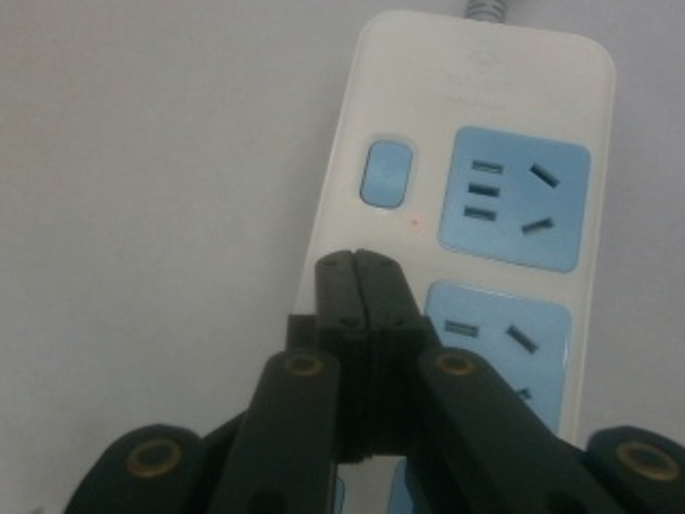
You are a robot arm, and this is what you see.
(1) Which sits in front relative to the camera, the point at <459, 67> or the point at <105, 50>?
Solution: The point at <459, 67>
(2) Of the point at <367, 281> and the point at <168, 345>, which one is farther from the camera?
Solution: The point at <168, 345>
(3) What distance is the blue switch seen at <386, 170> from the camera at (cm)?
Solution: 12.2 centimetres
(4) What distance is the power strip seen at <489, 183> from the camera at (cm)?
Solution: 12.1 centimetres
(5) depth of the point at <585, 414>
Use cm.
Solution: 13.9 centimetres
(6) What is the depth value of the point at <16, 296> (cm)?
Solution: 14.2 centimetres
